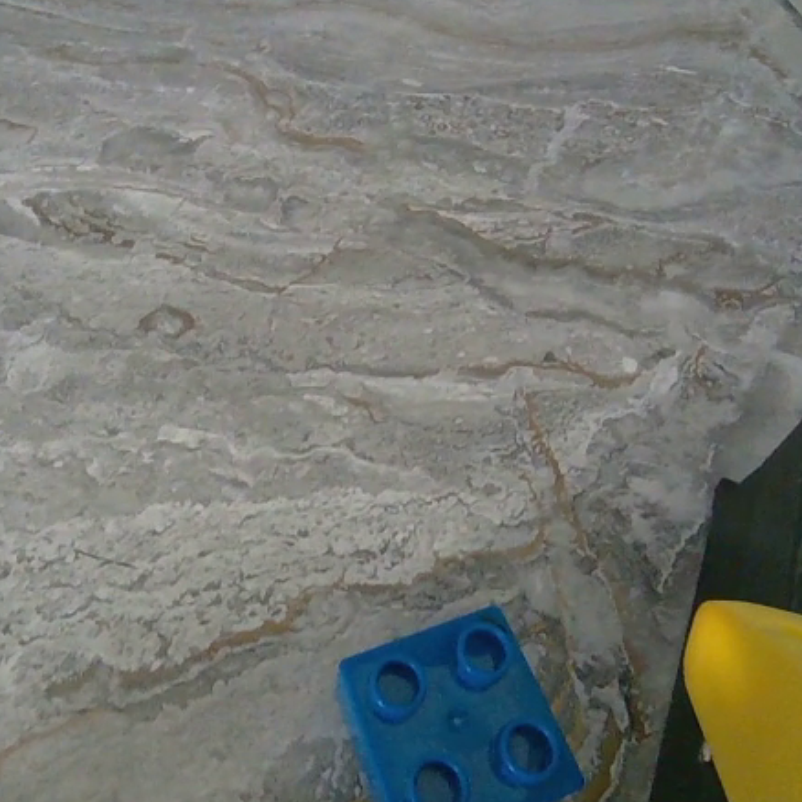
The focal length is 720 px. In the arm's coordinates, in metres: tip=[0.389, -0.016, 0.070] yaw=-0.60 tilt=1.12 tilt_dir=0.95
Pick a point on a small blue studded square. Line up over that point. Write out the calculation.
Small blue studded square: at (455, 727)
Spot straight below the gripper: (326, 736)
Error right in the image ≈ 0.020 m
Error up in the image ≈ -0.003 m
Image right, in the arm's axes = (cos(yaw), sin(yaw)) = (cos(-0.60), sin(-0.60)) = (0.825, -0.565)
Image up, in the arm's axes = (-sin(yaw), cos(yaw)) = (0.565, 0.825)
Move = error right · image right + error up · image up = 0.020 · (0.825, -0.565) + (-0.003) · (0.565, 0.825) = (0.015, -0.014) m
New position = tip + move = (0.389, -0.016) + (0.015, -0.014) = (0.404, -0.030) m
Length of the move = √(0.015² + (-0.014)²) = 0.021 m
Lined up before the move (within 0.02 m)? 0.021 ≥ 0.02, so no
